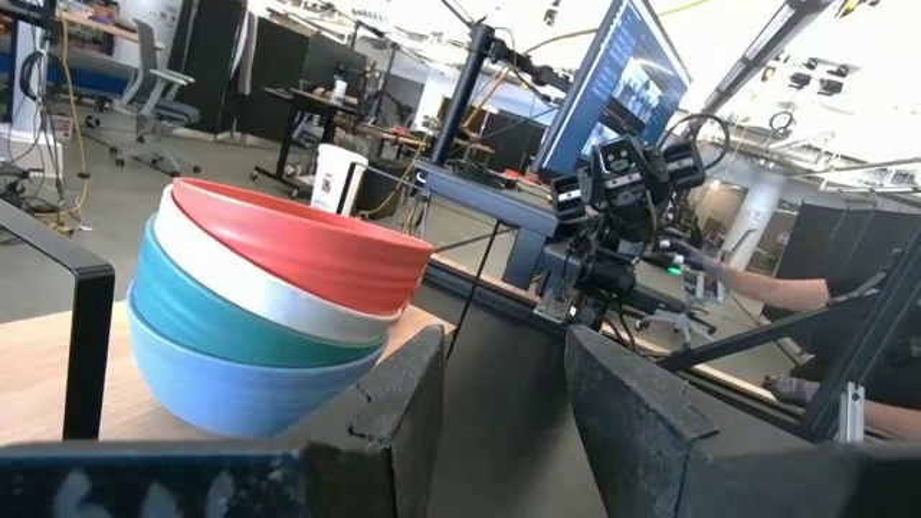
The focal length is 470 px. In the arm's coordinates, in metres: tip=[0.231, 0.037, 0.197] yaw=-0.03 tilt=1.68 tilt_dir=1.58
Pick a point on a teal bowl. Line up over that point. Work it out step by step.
Teal bowl: at (183, 310)
Going straight down, the gripper lands: below the picture
Gap right in the picture ≈ -0.122 m
Gap up in the picture ≈ 0.099 m
Picture right, in the arm's axes = (cos(yaw), sin(yaw)) = (cos(-0.03), sin(-0.03)) = (1.000, -0.030)
Picture up, in the arm's axes = (-sin(yaw), cos(yaw)) = (0.030, 1.000)
Move = gap right × picture right + gap up × picture up = -0.122 × (1.000, -0.030) + 0.099 × (0.030, 1.000) = (-0.119, 0.103) m
Goal = tip + move = (0.231, 0.037) + (-0.119, 0.103) = (0.112, 0.140) m
Length of the move = √((-0.119)² + 0.103²) = 0.157 m
Already lined up (within 0.02 m)? 0.157 ≥ 0.02, so no
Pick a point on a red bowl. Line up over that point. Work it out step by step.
Red bowl: at (347, 259)
Going straight down, the gripper lands: below the picture
Gap right in the picture ≈ -0.059 m
Gap up in the picture ≈ 0.115 m
Picture right, in the arm's axes = (cos(yaw), sin(yaw)) = (cos(-0.03), sin(-0.03)) = (1.000, -0.030)
Picture up, in the arm's axes = (-sin(yaw), cos(yaw)) = (0.030, 1.000)
Move = gap right × picture right + gap up × picture up = -0.059 × (1.000, -0.030) + 0.115 × (0.030, 1.000) = (-0.056, 0.117) m
Goal = tip + move = (0.231, 0.037) + (-0.056, 0.117) = (0.175, 0.154) m
Length of the move = √((-0.056)² + 0.117²) = 0.130 m
Already lined up (within 0.02 m)? 0.130 ≥ 0.02, so no
